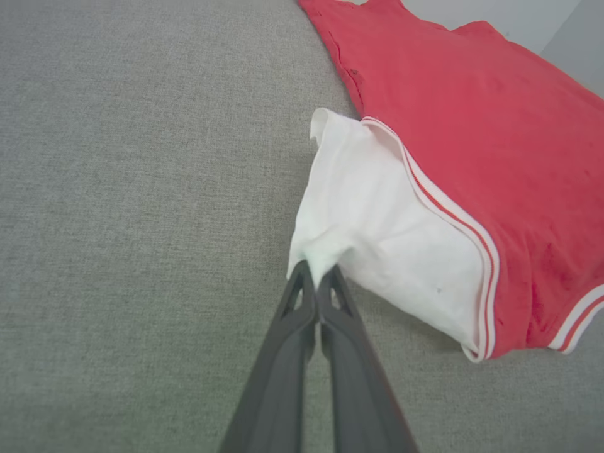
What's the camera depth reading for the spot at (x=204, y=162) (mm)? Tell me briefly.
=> 193 mm.
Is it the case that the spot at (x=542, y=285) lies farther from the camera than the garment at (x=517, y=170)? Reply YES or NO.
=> NO
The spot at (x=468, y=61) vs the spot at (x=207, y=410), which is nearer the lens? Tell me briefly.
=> Should be the spot at (x=207, y=410).
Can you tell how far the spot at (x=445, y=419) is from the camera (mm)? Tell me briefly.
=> I'd say 149 mm.
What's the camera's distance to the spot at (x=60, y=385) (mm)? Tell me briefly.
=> Around 133 mm.
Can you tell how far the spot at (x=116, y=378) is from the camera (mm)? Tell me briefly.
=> About 137 mm from the camera.
